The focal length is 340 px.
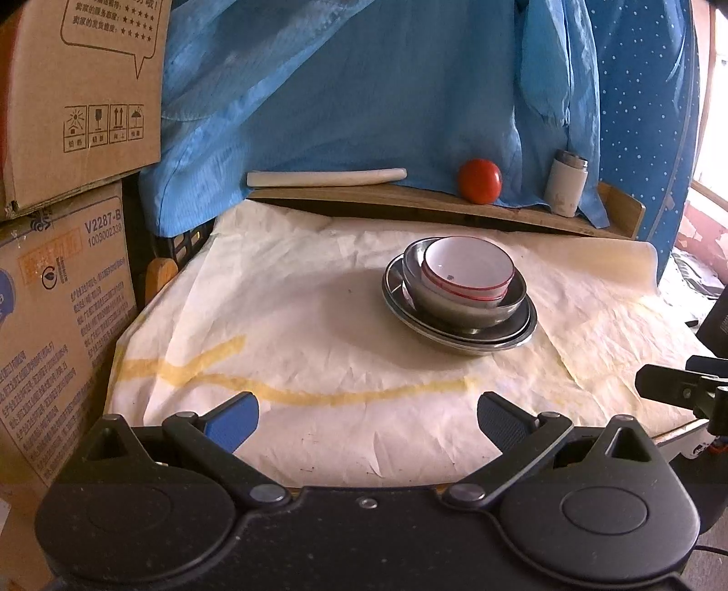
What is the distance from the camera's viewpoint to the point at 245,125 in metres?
0.374

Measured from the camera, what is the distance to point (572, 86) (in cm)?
39.1

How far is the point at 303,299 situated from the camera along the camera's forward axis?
0.344 m

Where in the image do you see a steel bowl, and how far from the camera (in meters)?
(463, 309), 0.283 meters

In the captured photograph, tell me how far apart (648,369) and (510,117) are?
1.415ft

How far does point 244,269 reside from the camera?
1.257ft

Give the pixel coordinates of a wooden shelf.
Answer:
(410, 200)

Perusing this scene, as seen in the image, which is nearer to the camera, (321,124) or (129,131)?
(129,131)

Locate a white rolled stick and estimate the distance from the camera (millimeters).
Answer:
[326, 176], 443 millimeters

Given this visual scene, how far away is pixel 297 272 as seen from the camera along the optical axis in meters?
0.390

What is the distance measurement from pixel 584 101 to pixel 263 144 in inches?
20.47

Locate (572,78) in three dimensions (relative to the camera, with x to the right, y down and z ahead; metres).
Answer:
(0.329, -0.379, 0.382)

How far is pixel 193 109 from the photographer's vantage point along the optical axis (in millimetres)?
229

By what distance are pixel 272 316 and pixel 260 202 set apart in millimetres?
213

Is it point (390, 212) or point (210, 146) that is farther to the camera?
point (390, 212)

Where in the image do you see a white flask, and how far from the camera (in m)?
[567, 183], 0.471 m

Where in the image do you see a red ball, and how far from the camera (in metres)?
(479, 181), 0.449 metres

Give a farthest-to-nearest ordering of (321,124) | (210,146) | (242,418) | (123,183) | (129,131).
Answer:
(321,124), (210,146), (123,183), (129,131), (242,418)

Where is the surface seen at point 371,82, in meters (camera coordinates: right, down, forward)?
(0.004, -0.325, 0.406)

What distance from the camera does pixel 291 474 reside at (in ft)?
0.615

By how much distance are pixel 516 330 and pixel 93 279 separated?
0.372m

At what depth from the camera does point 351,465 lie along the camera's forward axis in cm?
19.8
